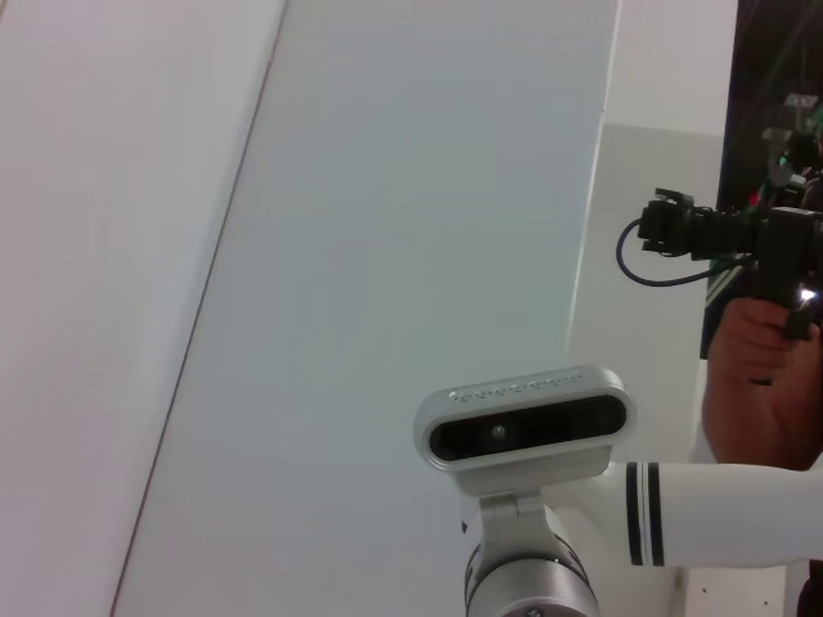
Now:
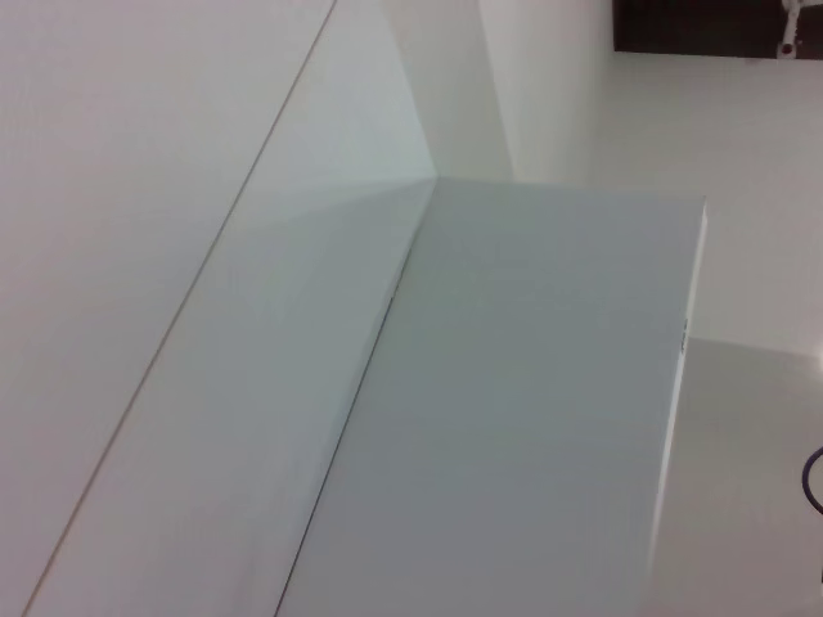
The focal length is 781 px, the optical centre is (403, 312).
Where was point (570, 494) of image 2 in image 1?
[484, 275]
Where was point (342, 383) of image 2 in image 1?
[218, 164]
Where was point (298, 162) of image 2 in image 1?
out of view
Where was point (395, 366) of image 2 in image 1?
[280, 144]
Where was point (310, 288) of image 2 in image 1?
[166, 37]
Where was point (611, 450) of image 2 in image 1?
[528, 225]
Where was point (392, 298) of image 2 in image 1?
[270, 62]
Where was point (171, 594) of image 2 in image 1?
[31, 413]
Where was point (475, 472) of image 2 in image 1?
[380, 258]
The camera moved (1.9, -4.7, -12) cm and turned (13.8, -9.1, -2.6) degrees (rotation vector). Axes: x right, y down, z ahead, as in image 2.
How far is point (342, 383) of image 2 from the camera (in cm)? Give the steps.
Match in image 1: (218, 164)
Lens distortion: small
Corrected for the turn = (218, 164) rotated by (-13.8, 9.1, 2.6) degrees = (350, 350)
Disparity in y = 350 − 383 = -33 px
Pixels from centre = 350 − 312 = 38 px
Depth = (focal length × move down − pixels from centre × move ahead) / disparity = (781 × (-4.7) − 38 × (-12)) / (-33) = (-3670.7 − (-456)) / (-33) = -3214.7 / (-33) = 97.4 cm
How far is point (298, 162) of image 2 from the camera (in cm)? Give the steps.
Match in image 1: out of view, so can't triangulate
Depth ≈ 82.4 cm
